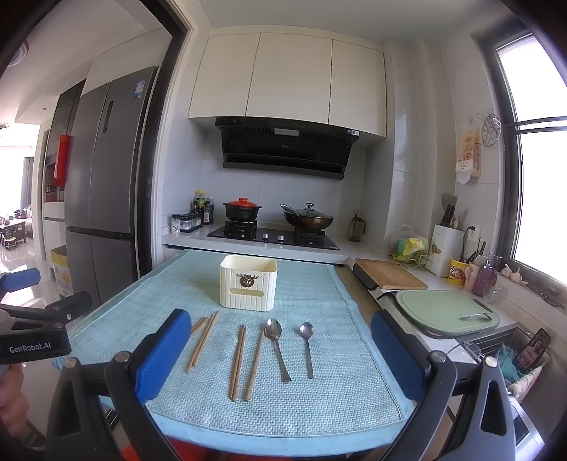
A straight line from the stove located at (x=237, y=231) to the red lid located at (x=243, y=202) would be 18.4 centimeters long.
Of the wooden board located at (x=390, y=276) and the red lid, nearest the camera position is the wooden board.
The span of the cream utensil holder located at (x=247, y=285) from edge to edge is 15.8 centimeters.
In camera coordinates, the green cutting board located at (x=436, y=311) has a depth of 50.1 centimeters.
